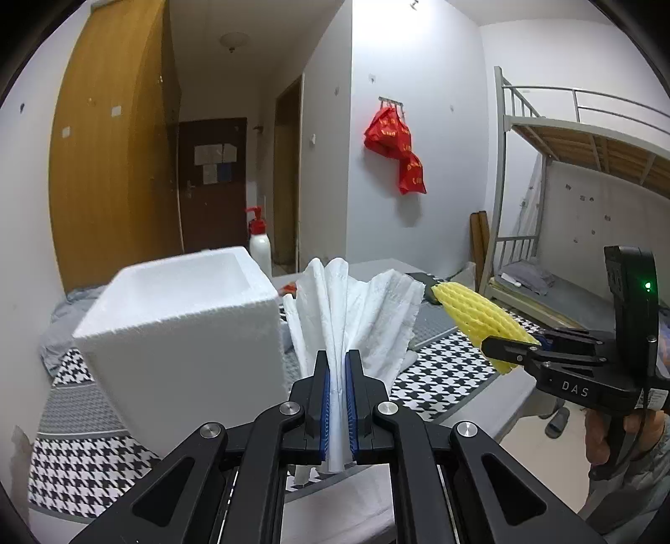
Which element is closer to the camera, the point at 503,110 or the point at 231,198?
the point at 503,110

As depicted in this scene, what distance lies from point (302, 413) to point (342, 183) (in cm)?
160.7

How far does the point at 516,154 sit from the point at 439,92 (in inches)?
36.94

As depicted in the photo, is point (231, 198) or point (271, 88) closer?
point (271, 88)

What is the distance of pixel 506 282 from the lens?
1.381 m

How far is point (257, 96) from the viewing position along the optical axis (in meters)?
2.981

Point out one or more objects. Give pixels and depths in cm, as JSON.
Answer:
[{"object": "white open-topped polystyrene box", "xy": [184, 335], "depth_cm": 15.8}]

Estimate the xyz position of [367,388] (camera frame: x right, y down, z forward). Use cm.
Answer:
(1.1, 3.7, 9.1)

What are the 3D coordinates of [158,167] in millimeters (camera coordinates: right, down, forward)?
(-1588, -1106, 1687)

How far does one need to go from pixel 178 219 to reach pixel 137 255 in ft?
7.700

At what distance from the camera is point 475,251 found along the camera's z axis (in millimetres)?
2226

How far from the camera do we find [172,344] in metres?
0.155

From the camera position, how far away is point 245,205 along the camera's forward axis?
364.3 centimetres

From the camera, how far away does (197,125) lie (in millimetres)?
2772

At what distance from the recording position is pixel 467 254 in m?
2.300

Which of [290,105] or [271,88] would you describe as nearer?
[290,105]

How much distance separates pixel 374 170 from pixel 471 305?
150.6 centimetres

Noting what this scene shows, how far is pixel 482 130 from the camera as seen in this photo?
1829 mm
